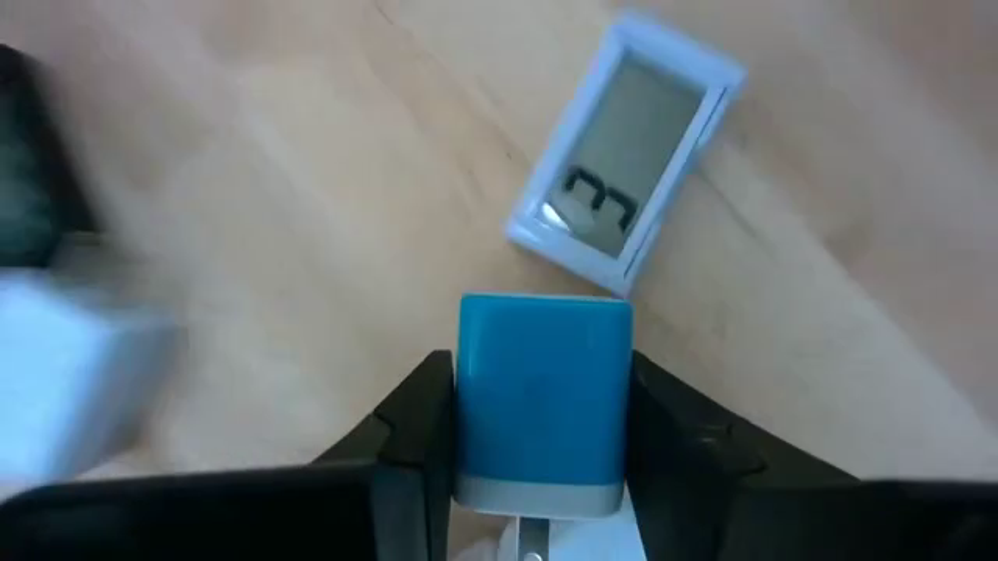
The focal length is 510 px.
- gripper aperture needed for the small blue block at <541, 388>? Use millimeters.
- I'd estimate 28 mm.
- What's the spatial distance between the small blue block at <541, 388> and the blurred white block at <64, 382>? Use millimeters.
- Around 118 mm, point to point.
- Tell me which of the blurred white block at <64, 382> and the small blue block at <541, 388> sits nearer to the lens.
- That would be the small blue block.
